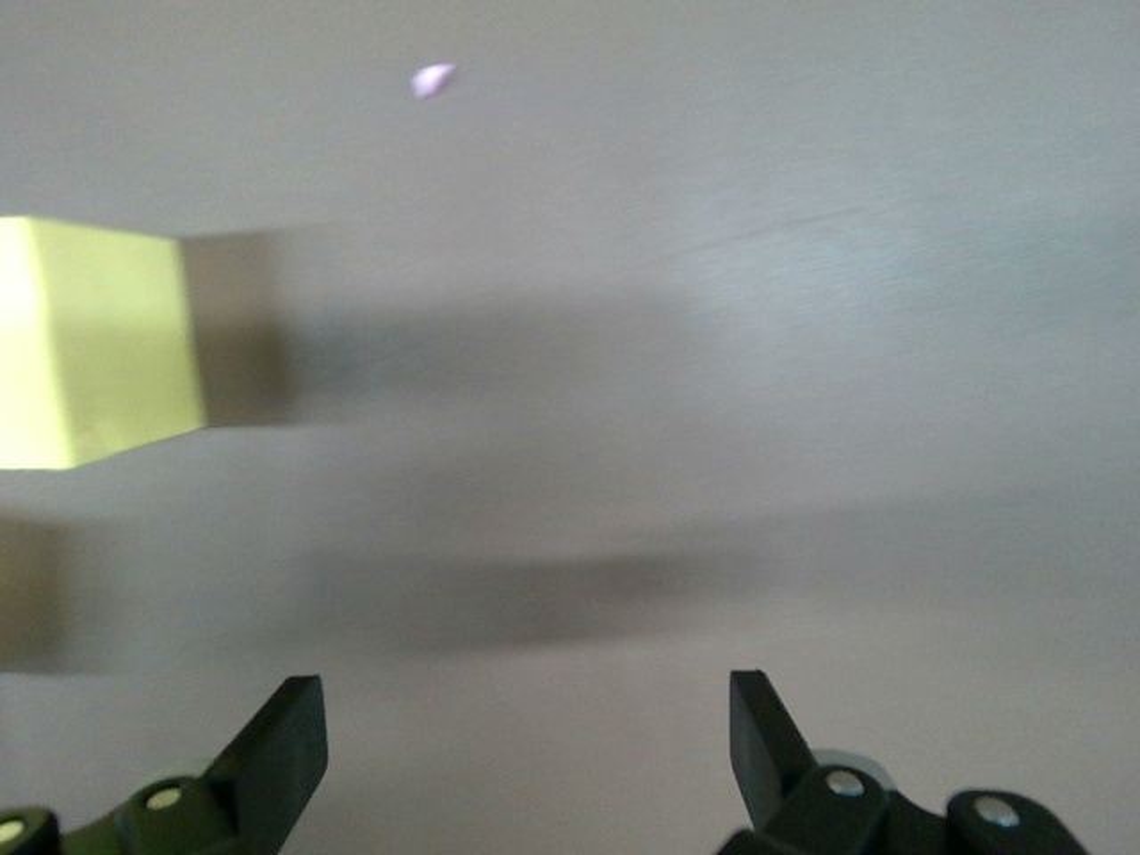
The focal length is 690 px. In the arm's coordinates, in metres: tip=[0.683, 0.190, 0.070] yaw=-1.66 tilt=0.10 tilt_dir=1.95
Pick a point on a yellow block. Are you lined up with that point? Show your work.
Yellow block: pixel (97, 337)
Spot straight below the gripper: (559, 570)
Offset right in the image ≈ -0.124 m
Offset up in the image ≈ 0.080 m
Image right, in the arm's axes = (cos(yaw), sin(yaw)) = (cos(-1.66), sin(-1.66)) = (-0.089, -0.996)
Image up, in the arm's axes = (-sin(yaw), cos(yaw)) = (0.996, -0.089)
Move = offset right × image right + offset up × image up = -0.124 × (-0.089, -0.996) + 0.080 × (0.996, -0.089) = (0.091, 0.116) m
Target = tip + move = (0.683, 0.190) + (0.091, 0.116) = (0.774, 0.306) m
Length of the move = √(0.091² + 0.116²) = 0.147 m
Lined up (within 0.02 m)? 0.147 ≥ 0.02, so no
